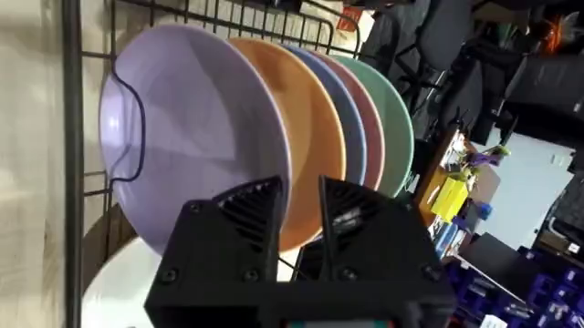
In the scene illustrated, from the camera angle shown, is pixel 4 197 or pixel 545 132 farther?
pixel 545 132

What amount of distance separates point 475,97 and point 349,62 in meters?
2.172

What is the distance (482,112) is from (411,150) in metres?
2.633

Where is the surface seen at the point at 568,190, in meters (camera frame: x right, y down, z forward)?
(2.359, 0.273, 2.878)

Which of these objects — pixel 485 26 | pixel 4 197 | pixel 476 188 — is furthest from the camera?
pixel 485 26

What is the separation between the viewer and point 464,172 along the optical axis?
1.412m

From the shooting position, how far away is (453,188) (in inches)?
57.46

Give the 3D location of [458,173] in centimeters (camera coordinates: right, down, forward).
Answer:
(66.9, 5.9, 137.4)

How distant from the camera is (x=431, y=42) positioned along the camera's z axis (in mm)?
1611

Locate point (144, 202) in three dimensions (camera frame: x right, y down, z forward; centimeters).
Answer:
(-11.4, 3.3, 25.2)

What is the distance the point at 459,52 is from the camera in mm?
1896

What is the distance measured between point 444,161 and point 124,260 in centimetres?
127.5

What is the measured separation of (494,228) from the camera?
3.176 metres

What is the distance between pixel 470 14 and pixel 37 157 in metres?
2.065

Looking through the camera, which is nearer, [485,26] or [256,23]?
[256,23]

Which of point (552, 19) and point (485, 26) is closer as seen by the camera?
point (552, 19)

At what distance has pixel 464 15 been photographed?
1.746 metres

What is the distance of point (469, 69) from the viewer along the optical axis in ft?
6.376

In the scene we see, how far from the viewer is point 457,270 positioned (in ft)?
11.194

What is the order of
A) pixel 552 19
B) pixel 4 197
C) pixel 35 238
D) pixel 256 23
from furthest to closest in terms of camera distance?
1. pixel 552 19
2. pixel 256 23
3. pixel 35 238
4. pixel 4 197

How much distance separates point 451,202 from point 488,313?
2.452 metres

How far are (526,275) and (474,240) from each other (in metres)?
0.506

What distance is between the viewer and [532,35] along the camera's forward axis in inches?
126.70
